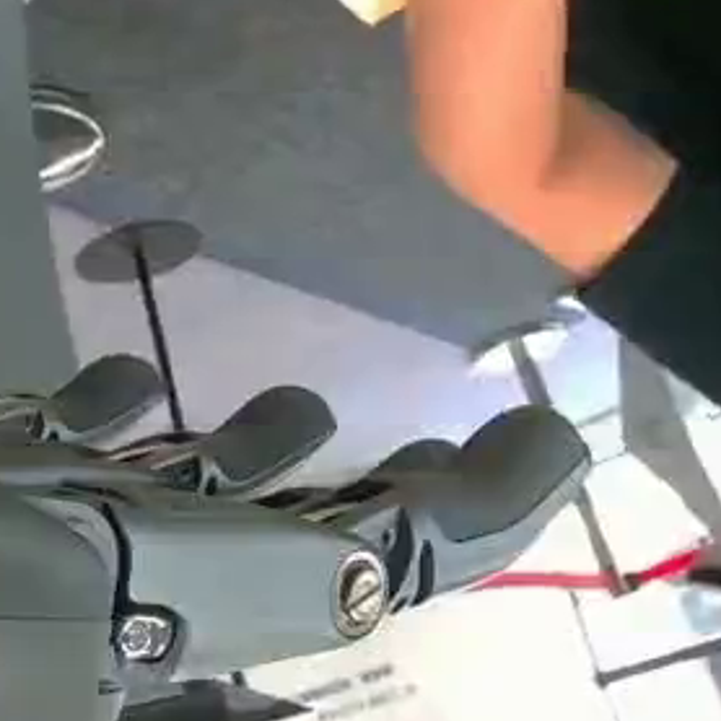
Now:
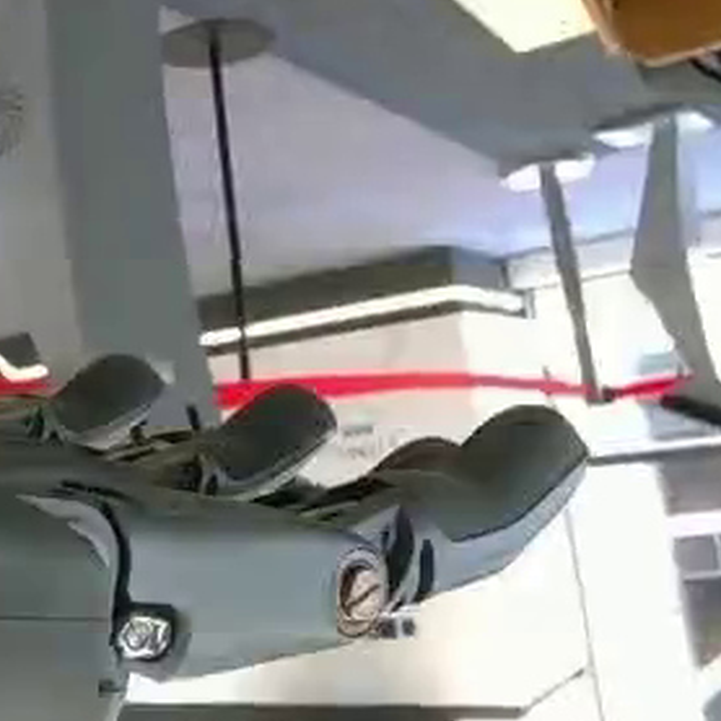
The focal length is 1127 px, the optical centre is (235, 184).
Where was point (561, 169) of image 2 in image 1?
[532, 345]
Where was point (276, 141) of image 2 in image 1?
[227, 356]
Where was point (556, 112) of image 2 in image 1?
[518, 284]
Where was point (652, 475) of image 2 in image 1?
[704, 675]
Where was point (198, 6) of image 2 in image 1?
[110, 210]
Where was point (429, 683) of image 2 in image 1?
out of view
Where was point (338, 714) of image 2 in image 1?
out of view
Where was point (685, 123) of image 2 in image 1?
hidden
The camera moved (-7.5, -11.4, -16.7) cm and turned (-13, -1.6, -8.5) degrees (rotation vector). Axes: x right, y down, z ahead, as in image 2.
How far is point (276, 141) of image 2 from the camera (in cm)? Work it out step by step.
In image 1: (227, 356)
Lens distortion: small
Without the rotation = (227, 356) rotated by (13, 1.6, 8.5) degrees = (252, 99)
Disparity in y = 99 - 141 = -42 px
Pixels from centre = 99 - 184 = -85 px
Depth = (focal length × move down - pixels from centre × move ahead) / disparity = (1127 × (-11.4) - (-85) × (-16.7)) / (-42) = (-12847.8 - 1419.5) / (-42) = -14267.3 / (-42) = 339.7 cm
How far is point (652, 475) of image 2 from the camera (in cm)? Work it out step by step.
In image 1: (704, 675)
Lens distortion: small
Without the rotation = (704, 675) rotated by (13, 1.6, 8.5) degrees = (650, 458)
Disparity in y = 458 - 475 = -17 px
Pixels from centre = 458 - 184 = 274 px
Depth = (focal length × move down - pixels from centre × move ahead) / disparity = (1127 × (-11.4) - 274 × (-16.7)) / (-17) = (-12847.8 - (-4575.8)) / (-17) = -8272 / (-17) = 486.6 cm
